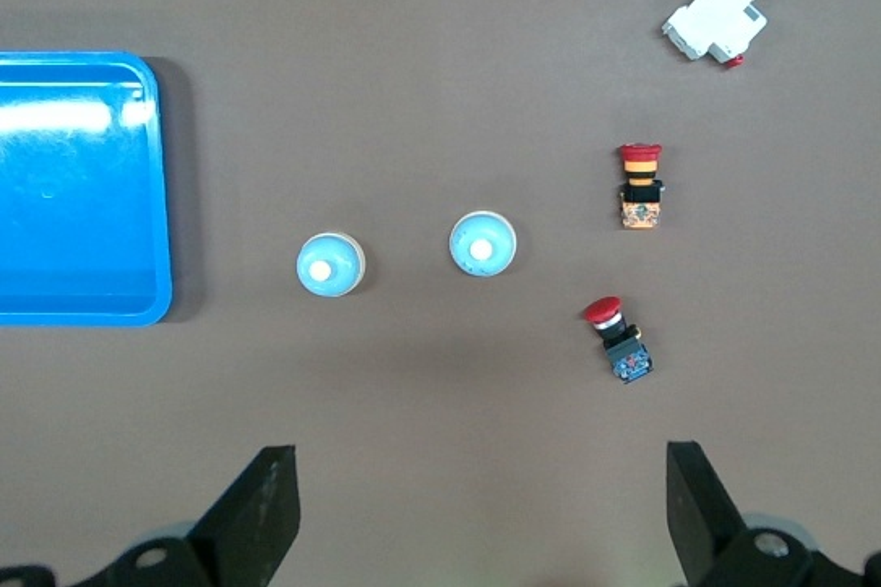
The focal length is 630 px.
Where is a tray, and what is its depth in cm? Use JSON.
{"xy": [85, 231], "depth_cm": 63.0}
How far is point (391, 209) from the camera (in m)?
0.62
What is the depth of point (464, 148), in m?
0.61
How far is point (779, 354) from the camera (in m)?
0.62
